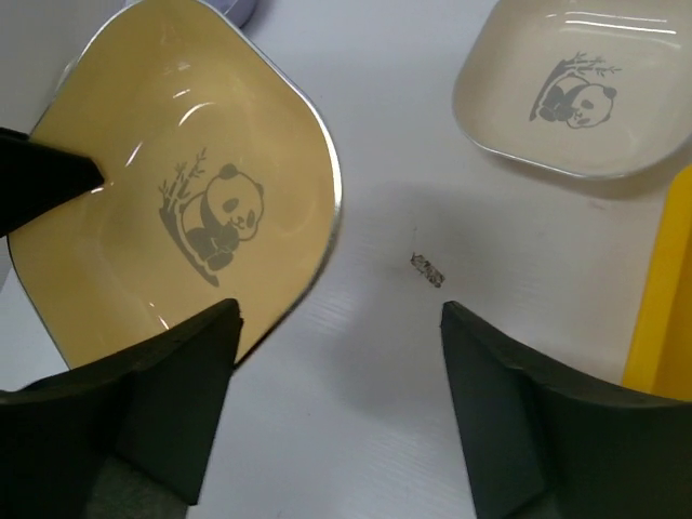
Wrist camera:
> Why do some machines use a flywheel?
A flywheel stores rotational energy and helps keep the machine's speed steady.
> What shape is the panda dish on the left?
Square with rounded corners
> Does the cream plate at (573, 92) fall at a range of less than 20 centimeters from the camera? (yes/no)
No.
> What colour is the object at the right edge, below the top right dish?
Bright yellow
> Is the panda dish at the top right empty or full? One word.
Empty
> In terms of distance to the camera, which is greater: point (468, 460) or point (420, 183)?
Point (420, 183).
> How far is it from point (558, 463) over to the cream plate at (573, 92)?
Approx. 28.9 centimeters.
